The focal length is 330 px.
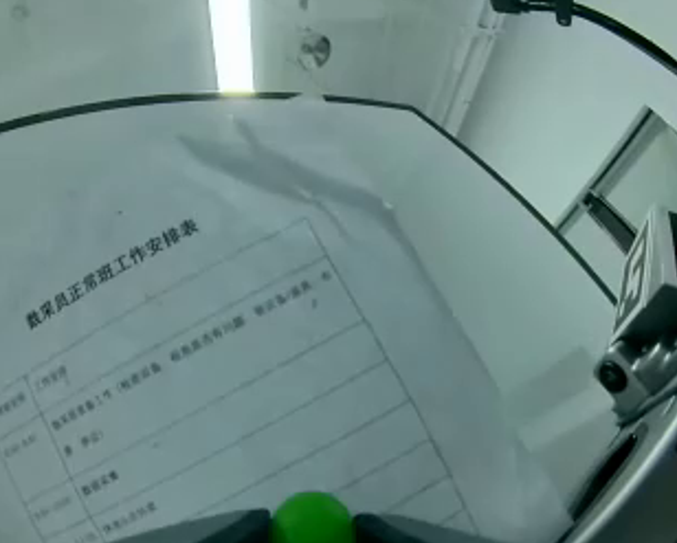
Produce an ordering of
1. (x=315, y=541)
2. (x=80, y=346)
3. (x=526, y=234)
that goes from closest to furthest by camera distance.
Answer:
(x=315, y=541)
(x=80, y=346)
(x=526, y=234)

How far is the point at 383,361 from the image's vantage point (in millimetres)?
189

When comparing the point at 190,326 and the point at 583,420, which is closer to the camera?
the point at 190,326

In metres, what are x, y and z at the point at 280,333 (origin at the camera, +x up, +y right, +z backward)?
(-0.033, -0.032, -0.178)

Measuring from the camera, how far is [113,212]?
19.9 centimetres

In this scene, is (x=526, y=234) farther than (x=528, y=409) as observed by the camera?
Yes

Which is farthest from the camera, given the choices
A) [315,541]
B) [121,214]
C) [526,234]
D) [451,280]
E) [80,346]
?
[526,234]

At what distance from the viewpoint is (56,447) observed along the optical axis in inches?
4.11

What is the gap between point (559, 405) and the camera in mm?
230

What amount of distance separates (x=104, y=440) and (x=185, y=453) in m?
0.039

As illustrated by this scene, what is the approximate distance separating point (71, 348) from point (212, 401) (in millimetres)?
80

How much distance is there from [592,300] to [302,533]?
43.3cm

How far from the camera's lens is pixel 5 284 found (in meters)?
0.145

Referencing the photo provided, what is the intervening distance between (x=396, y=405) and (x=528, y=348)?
156 millimetres

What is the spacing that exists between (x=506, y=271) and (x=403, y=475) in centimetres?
24.4

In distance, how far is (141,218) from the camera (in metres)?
0.201

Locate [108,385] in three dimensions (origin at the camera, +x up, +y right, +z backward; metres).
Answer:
(-0.050, -0.110, -0.130)

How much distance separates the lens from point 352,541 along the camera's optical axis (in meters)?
0.087

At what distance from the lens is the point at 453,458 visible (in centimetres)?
16.4

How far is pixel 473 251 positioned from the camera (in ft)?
1.056

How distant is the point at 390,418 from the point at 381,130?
0.391m

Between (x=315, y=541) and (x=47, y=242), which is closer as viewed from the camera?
(x=315, y=541)

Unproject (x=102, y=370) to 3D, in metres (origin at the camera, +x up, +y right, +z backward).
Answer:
(-0.043, -0.116, -0.134)
